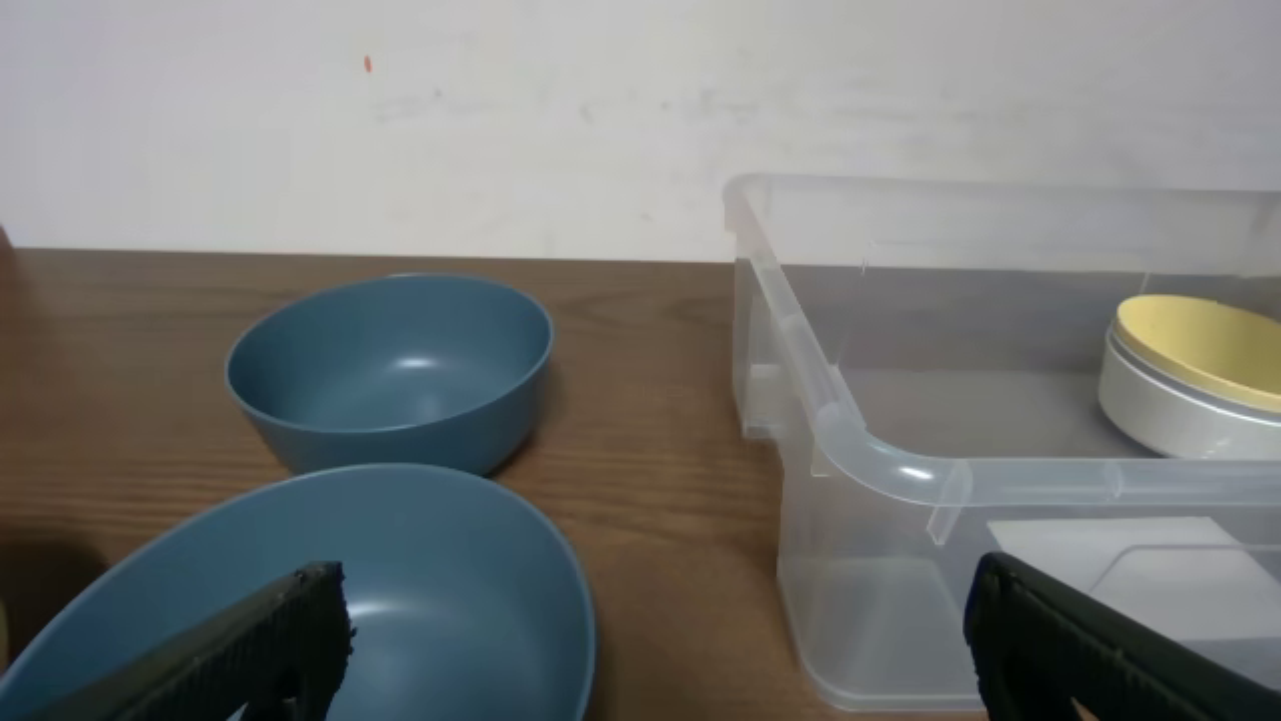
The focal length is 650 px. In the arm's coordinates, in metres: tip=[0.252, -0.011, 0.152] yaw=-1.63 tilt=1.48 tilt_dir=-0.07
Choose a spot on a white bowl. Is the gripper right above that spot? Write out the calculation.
White bowl: at (1151, 409)
Going straight down, the gripper lands: below the picture
Gap right in the picture ≈ 0.292 m
Gap up in the picture ≈ 0.231 m
Picture right, in the arm's axes = (cos(yaw), sin(yaw)) = (cos(-1.63), sin(-1.63)) = (-0.059, -0.998)
Picture up, in the arm's axes = (-sin(yaw), cos(yaw)) = (0.998, -0.059)
Move = gap right · picture right + gap up · picture up = 0.292 · (-0.059, -0.998) + 0.231 · (0.998, -0.059) = (0.213, -0.305) m
Target = tip + move = (0.252, -0.011) + (0.213, -0.305) = (0.465, -0.316) m
Distance to move = √(0.213² + (-0.305)²) = 0.372 m
Lined up (within 0.02 m)? 0.372 ≥ 0.02, so no
